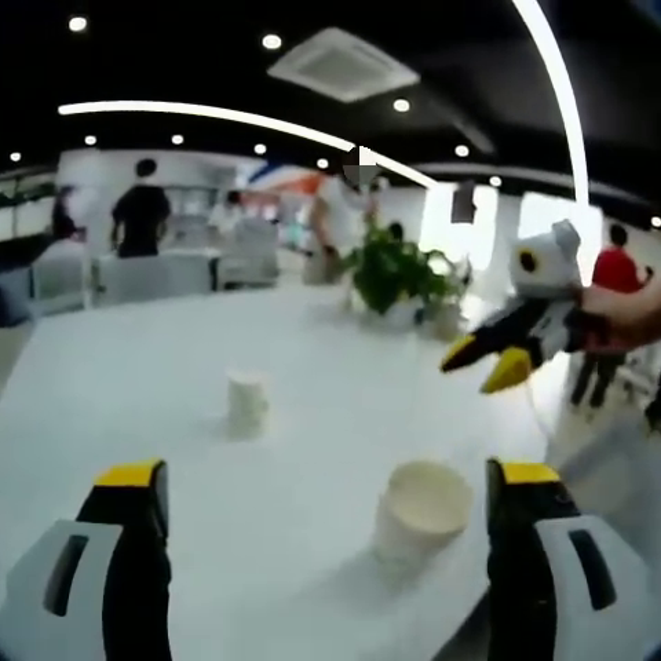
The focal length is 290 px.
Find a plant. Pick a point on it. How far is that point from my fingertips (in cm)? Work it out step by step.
Where the fingertips would meet: at (312, 452), depth ≈ 12.4 cm
Plant: at (391, 269), depth ≈ 78.4 cm
Forward = object depth − fingertip depth = 78.4 − 12.4 = 66.0 cm
Right of the fingertips ≈ 20.6 cm
Down from the fingertips ≈ -24.5 cm
Total distance = √(forward² + right² + down²) = √(66.0² + 20.6² + (-24.5)²) = 73.4 cm
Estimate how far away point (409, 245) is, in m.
0.864
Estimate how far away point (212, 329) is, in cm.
77.5
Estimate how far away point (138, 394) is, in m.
0.443
